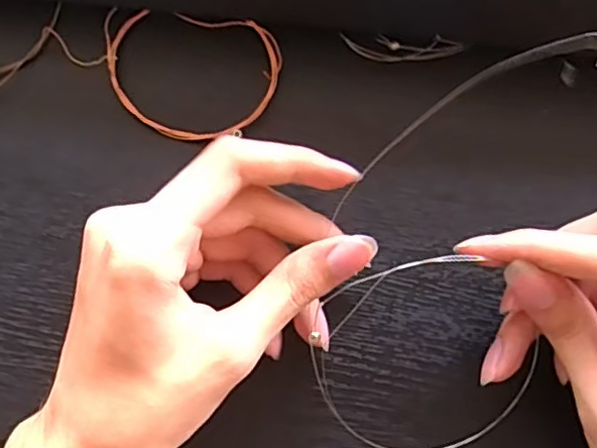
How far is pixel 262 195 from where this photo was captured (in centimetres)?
22.6

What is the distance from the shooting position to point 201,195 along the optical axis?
0.199m

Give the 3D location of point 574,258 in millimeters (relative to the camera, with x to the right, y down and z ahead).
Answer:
(91, 11, 202)

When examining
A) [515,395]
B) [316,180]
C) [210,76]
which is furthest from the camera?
[210,76]

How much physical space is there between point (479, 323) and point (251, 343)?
0.105 metres

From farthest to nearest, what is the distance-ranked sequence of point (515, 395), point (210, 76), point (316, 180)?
1. point (210, 76)
2. point (515, 395)
3. point (316, 180)

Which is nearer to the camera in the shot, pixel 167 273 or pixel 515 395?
pixel 167 273

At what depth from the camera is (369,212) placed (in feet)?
0.873

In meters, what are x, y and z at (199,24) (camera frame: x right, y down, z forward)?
(-0.044, -0.089, 0.277)

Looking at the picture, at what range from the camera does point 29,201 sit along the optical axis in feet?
0.883

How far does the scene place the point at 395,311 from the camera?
26.1 centimetres

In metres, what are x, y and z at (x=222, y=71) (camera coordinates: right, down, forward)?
(-0.034, -0.068, 0.274)

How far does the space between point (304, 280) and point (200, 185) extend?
1.94 inches

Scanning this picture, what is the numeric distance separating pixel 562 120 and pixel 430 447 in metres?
0.153

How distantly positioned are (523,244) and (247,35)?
14.9cm

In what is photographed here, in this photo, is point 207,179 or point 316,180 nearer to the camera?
point 207,179

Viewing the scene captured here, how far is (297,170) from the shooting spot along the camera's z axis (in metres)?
0.216

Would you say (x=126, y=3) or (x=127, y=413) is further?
(x=126, y=3)

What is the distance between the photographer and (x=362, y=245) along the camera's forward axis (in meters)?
0.212

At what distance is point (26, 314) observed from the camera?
0.857 ft

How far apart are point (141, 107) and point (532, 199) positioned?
0.178 metres

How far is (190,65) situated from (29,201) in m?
0.093

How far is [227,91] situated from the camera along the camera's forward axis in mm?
272
